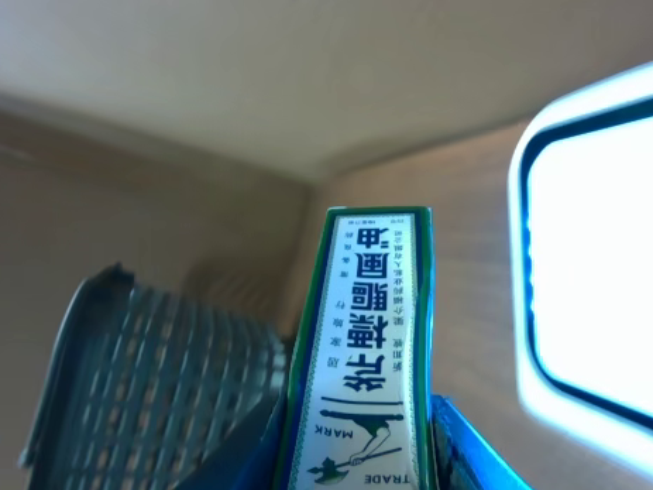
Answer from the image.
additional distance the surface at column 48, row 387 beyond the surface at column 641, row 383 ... 34 cm
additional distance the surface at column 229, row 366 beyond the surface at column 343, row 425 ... 45 cm
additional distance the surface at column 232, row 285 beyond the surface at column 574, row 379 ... 76 cm
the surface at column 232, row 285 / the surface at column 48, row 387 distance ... 46 cm
